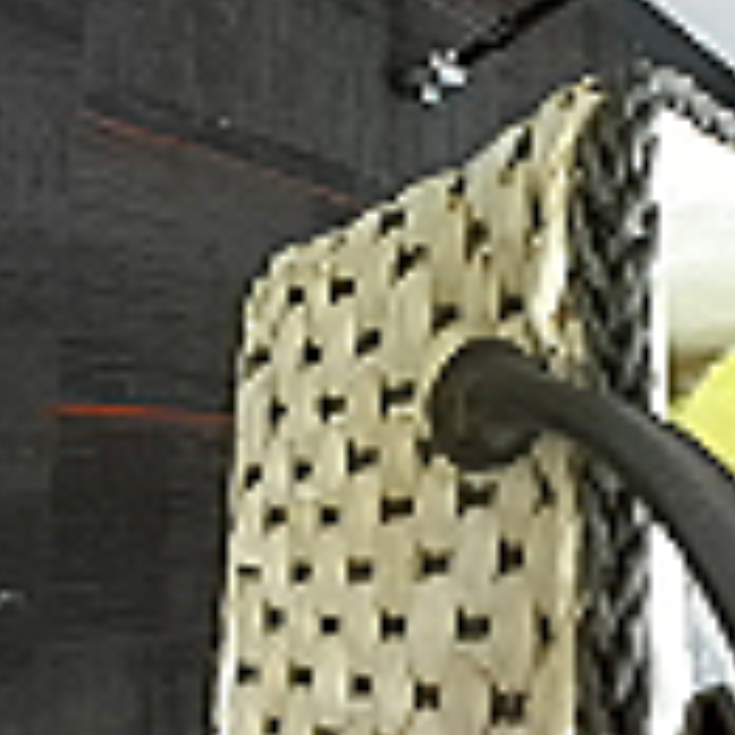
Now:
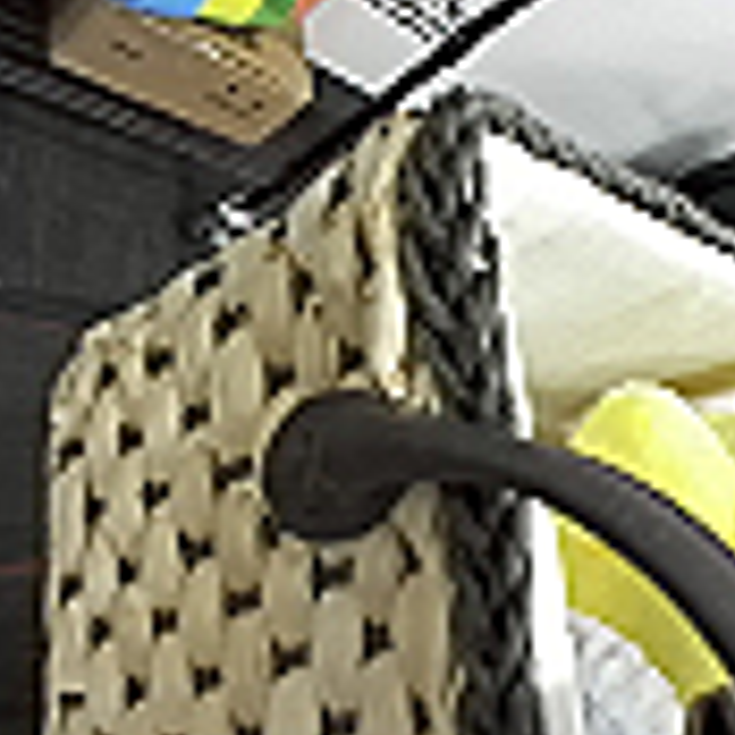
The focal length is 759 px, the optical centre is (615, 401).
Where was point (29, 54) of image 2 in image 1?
out of view
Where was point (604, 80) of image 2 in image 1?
out of view
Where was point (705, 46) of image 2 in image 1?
out of view
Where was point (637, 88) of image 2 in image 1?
out of view
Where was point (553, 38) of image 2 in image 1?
out of view
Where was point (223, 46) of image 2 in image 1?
out of view
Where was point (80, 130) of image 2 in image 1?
out of view
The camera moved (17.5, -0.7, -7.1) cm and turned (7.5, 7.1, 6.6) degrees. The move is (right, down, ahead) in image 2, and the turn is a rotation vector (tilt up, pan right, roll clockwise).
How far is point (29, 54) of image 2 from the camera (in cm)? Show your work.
In image 1: out of view, so can't triangulate
Depth ≈ 93.4 cm
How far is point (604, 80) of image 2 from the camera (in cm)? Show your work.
In image 1: out of view, so can't triangulate
Depth ≈ 170.1 cm
